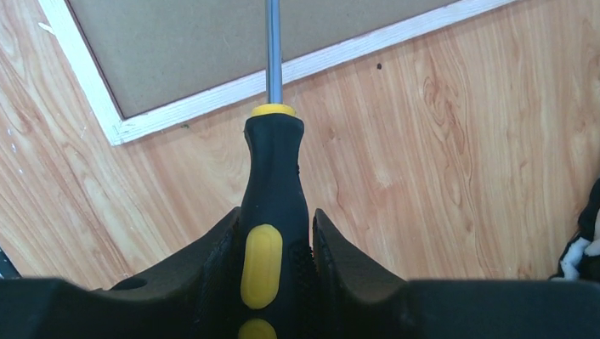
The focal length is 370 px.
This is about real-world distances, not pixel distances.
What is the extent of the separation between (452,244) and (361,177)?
0.428 ft

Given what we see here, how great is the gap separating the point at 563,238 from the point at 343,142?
0.297m

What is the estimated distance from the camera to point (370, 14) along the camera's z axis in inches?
10.99

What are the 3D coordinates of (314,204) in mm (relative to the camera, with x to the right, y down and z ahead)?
(12, 30, 318)

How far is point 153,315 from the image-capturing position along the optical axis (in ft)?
0.158

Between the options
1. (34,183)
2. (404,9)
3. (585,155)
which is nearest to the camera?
(34,183)

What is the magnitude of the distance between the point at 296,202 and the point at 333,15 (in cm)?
20.1

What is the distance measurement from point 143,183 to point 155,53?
96mm

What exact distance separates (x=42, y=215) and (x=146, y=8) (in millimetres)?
165

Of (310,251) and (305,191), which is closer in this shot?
(310,251)

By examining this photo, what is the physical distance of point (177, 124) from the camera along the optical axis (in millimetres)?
270

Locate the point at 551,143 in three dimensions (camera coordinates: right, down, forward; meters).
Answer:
(0.257, -0.027, 0.374)

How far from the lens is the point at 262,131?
12.0cm

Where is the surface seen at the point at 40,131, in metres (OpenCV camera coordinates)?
(-0.179, -0.026, 0.246)

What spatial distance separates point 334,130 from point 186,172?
12.4cm

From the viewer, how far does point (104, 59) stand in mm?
238

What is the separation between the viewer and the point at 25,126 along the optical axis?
0.796ft

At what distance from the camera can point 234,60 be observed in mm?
261

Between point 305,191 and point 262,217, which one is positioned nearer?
point 262,217

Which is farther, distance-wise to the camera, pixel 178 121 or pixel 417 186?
pixel 417 186

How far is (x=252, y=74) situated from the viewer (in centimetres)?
26.5

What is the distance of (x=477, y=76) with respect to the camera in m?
0.330

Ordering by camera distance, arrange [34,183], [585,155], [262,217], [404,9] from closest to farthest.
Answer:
[262,217]
[34,183]
[404,9]
[585,155]
